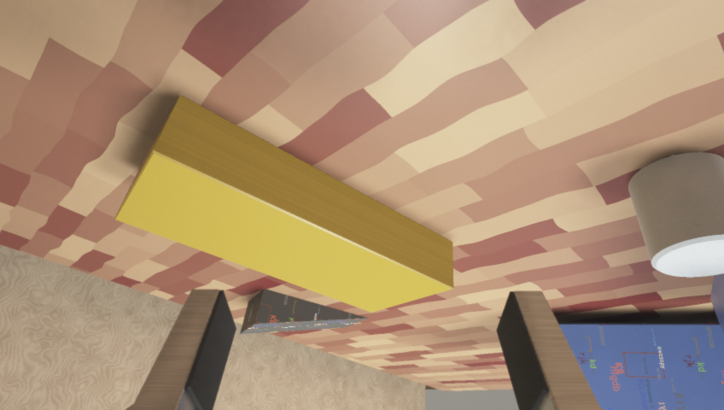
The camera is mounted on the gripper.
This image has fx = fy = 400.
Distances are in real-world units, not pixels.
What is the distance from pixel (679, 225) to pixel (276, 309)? 315 millimetres
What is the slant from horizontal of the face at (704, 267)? 0 degrees
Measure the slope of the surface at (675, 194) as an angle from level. 90 degrees
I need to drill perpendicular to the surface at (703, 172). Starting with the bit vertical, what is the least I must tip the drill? 90 degrees
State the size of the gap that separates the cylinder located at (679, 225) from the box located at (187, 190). 103 millimetres
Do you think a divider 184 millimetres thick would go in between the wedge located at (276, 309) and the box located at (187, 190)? no
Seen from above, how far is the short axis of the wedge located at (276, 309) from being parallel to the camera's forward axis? 30 degrees
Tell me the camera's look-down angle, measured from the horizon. 33 degrees
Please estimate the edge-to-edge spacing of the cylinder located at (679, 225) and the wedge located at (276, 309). 286 millimetres
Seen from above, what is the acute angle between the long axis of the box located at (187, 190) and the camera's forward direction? 55 degrees
